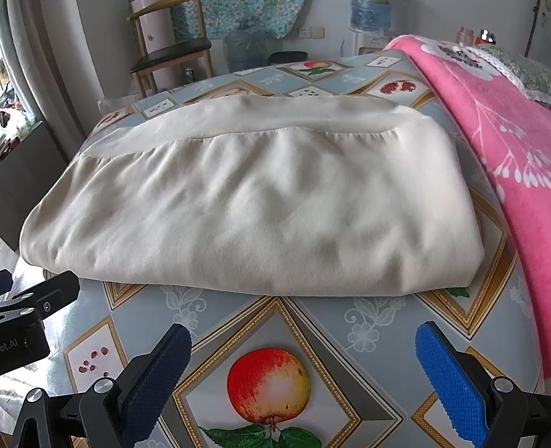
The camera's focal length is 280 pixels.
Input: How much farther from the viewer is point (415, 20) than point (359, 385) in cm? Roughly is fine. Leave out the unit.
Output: 118
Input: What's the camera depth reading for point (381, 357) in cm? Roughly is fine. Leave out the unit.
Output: 17
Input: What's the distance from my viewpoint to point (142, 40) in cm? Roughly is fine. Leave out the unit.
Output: 124
